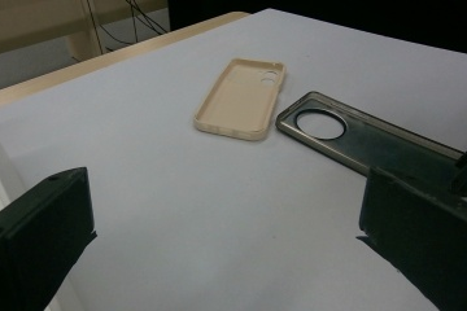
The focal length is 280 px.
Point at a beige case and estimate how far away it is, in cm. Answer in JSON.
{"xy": [235, 110], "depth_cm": 33.6}
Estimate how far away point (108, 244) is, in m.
0.211
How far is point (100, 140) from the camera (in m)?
0.303
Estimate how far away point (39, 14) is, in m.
1.391
